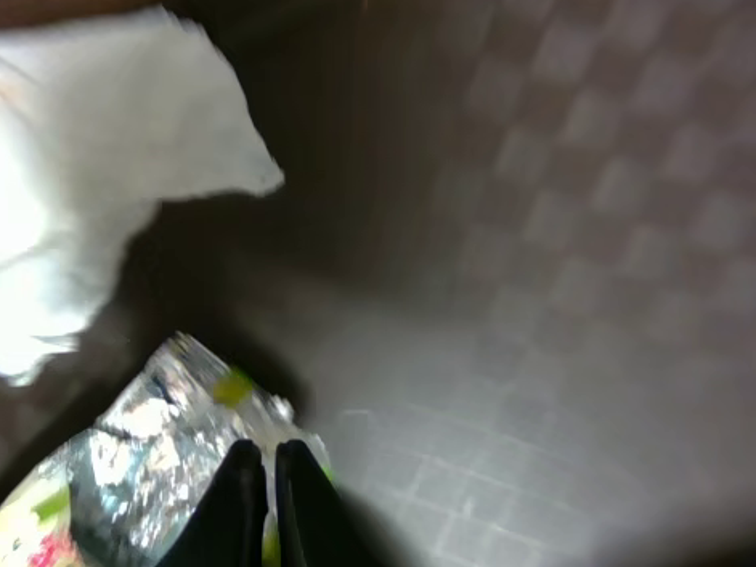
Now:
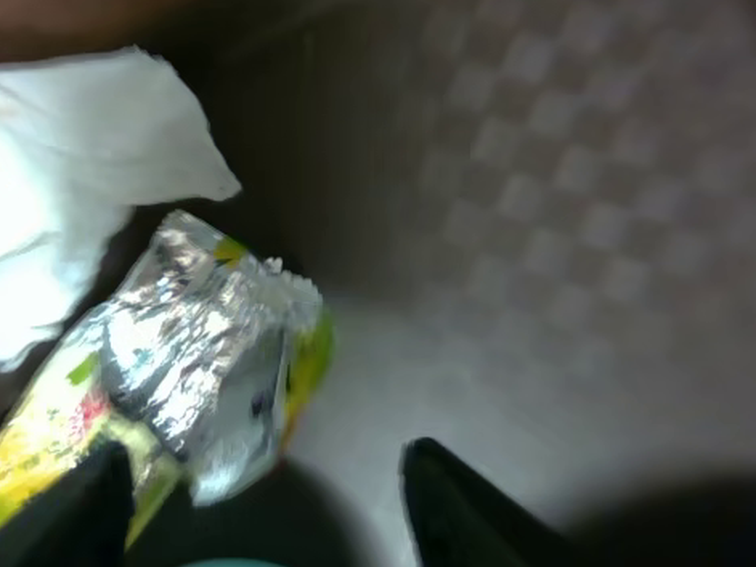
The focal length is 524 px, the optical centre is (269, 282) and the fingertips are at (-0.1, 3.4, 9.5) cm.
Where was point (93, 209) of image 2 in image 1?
[111, 206]
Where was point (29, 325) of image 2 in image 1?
[41, 336]
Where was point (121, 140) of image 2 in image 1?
[143, 125]
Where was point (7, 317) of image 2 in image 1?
[15, 326]
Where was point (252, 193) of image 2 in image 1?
[294, 182]
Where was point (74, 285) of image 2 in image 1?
[91, 292]
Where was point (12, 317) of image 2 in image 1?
[20, 327]
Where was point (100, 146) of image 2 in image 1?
[118, 133]
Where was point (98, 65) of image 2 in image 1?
[116, 32]
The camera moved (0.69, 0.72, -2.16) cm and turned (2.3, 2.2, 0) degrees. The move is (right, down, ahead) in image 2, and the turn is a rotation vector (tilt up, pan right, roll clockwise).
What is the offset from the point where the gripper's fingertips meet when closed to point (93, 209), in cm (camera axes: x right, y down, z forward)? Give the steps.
In image 1: (111, 206)
Lens distortion: small
With the camera's turn undone = (111, 206) rotated by (-2.3, -2.2, 0) degrees = (90, 227)
Disparity in y = 227 - 209 = 18 px
Pixels from centre = 227 - 282 = -55 px
Depth = (focal length * move down - pixels from centre * move ahead) / disparity = (524 * 0.72 - (-55) * (-2.16)) / 18 = (377.28 - 118.8) / 18 = 258.48 / 18 = 14.4 cm
Right of the camera = (x - centre x) * depth / focal length = (93 - 269) * 14.4 / 524 = -4.8 cm
Down from the camera = (y - centre y) * depth / focal length = (209 - 282) * 14.4 / 524 = -2.0 cm
Offset = (right, down, depth) - fingertips = (-4.8, -2.0, 14.4) - (-0.1, 3.4, 9.5) = (-4.7, -5.4, 4.9) cm
Between the fingers? no
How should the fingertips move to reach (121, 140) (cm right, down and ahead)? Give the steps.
In image 1: (143, 125)
Lens distortion: small
With the camera's turn undone = (143, 125) rotated by (-2.3, -2.2, 0) degrees = (123, 146)
Disparity in y = 146 - 140 = 6 px, too small to triangulate
Depth by eye ~ 13.5 cm
Right of the camera = (x - centre x) * depth / focal length = (121 - 269) * 13.5 / 524 = -3.8 cm
Down from the camera = (y - centre y) * depth / focal length = (140 - 282) * 13.5 / 524 = -3.7 cm
Offset = (right, down, depth) - fingertips = (-3.8, -3.7, 13.5) - (-0.1, 3.4, 9.5) = (-3.7, -7.1, 4.0) cm
Between the fingers? no
